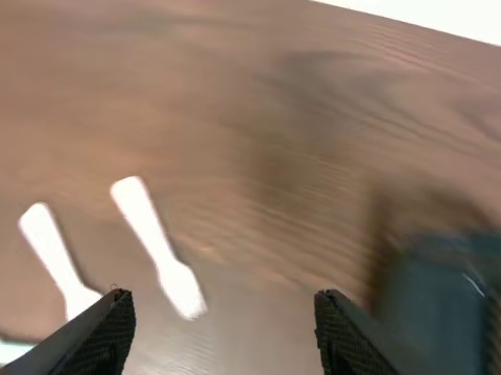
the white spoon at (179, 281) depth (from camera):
34.1 cm
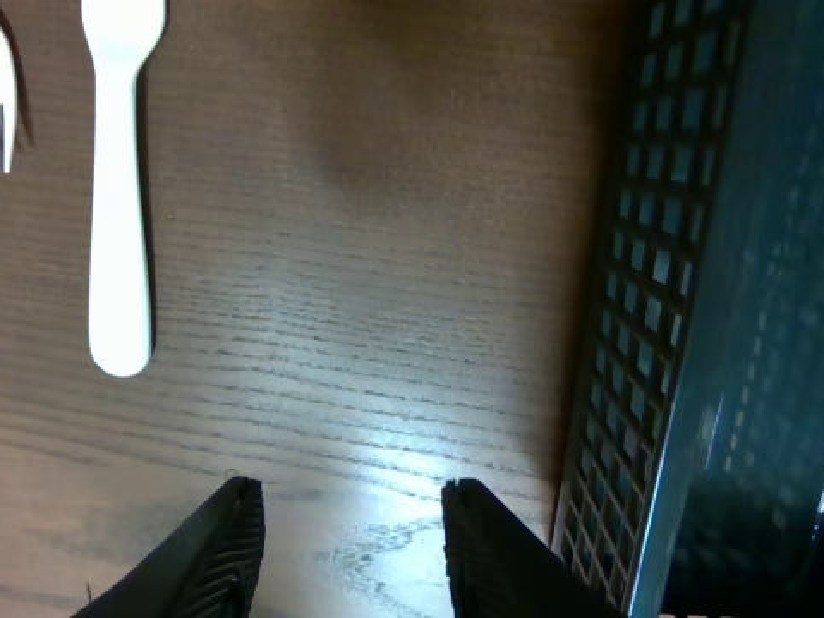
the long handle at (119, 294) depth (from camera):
19.5 cm
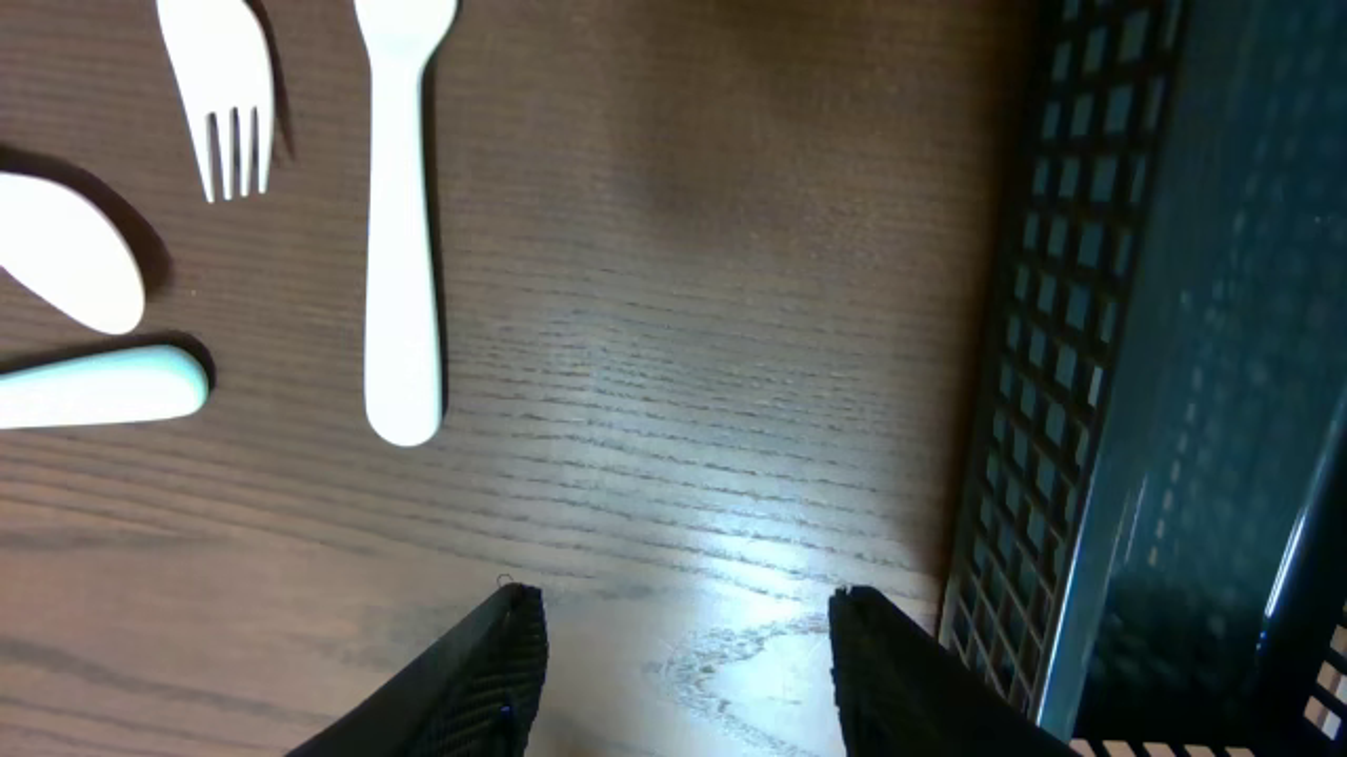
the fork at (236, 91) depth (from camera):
17.6 cm
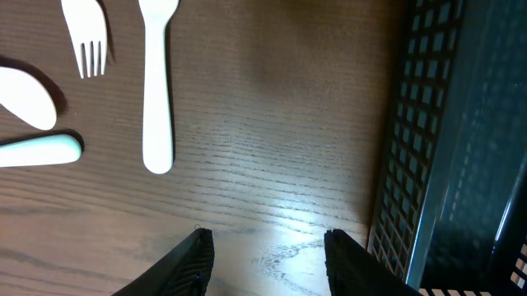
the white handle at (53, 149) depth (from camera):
19.8 cm
